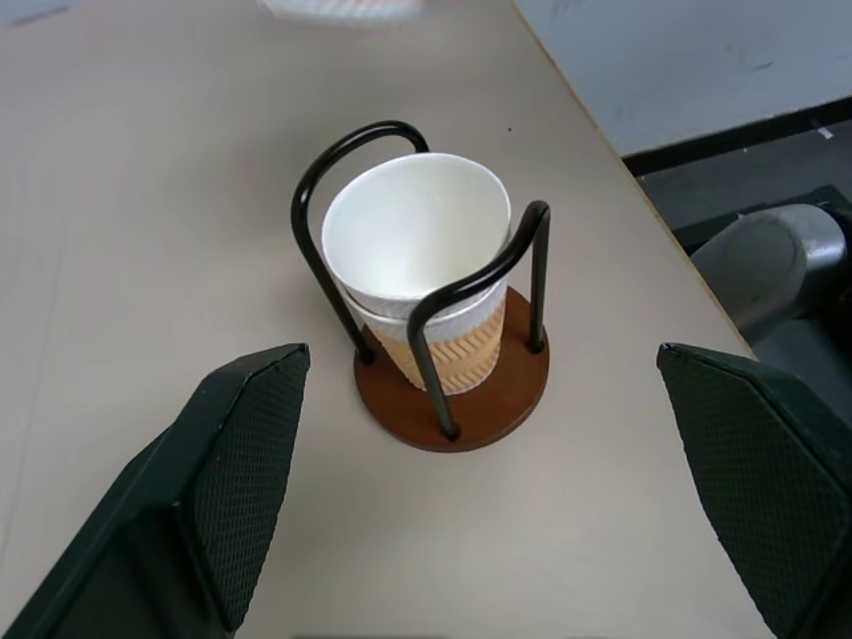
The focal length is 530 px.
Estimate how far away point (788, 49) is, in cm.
95.4
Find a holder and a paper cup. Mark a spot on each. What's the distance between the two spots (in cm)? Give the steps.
Holder: pixel (493, 409), depth ≈ 26.3 cm
Paper cup: pixel (418, 222), depth ≈ 21.5 cm
Offset across the image ≈ 9.2 cm
Depth offset = 26.3 - 21.5 = 4.8 cm
Straight-line distance = sqrt(offset across the image^2 + depth offset^2) = sqrt(9.2^2 + 4.8^2) = 10.4 cm
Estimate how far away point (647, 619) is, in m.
0.213
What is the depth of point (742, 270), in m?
0.426
